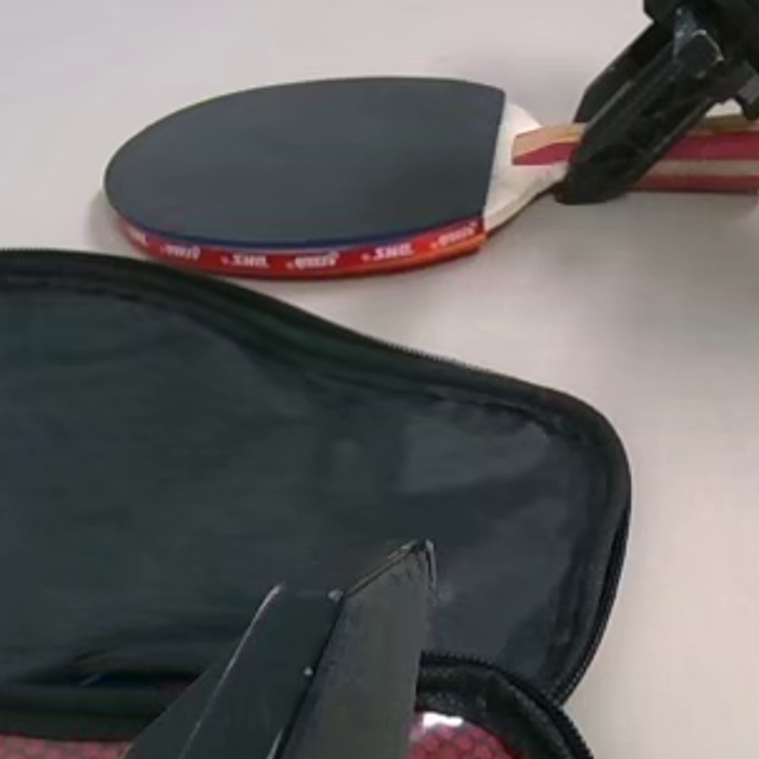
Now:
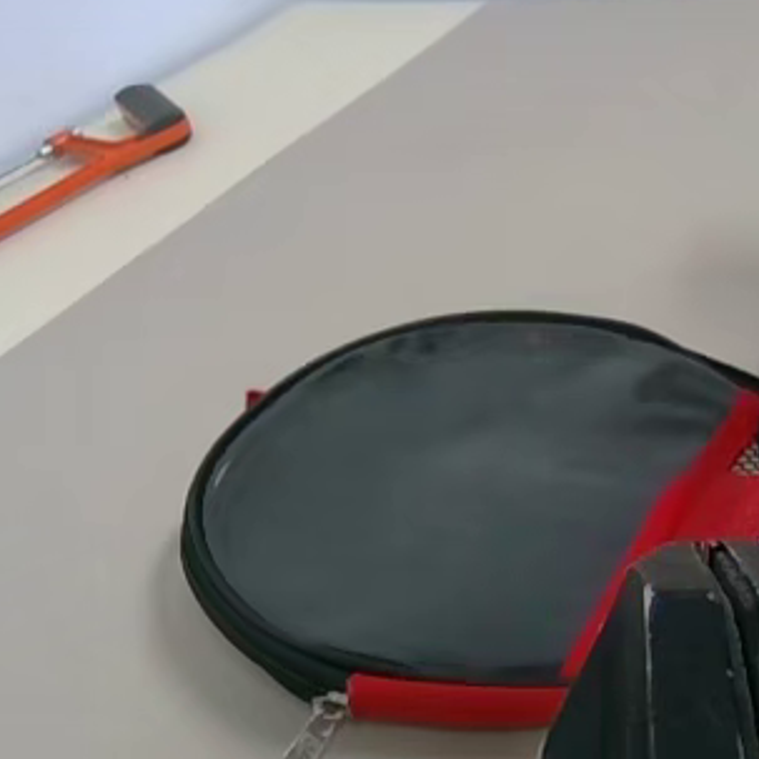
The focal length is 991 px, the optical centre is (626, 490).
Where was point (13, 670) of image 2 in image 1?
out of view
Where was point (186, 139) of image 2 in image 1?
out of view
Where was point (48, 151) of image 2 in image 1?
out of view
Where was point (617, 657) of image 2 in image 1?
on the gripper
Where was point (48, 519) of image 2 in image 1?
out of view
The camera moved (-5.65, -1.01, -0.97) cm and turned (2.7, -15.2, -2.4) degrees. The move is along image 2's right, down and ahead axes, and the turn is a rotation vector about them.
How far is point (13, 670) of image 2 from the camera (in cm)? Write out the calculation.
Match in image 1: out of view, so can't triangulate
Depth ~ 29.7 cm
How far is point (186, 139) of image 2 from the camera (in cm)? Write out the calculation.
Match in image 1: out of view, so can't triangulate
Depth ~ 65.0 cm
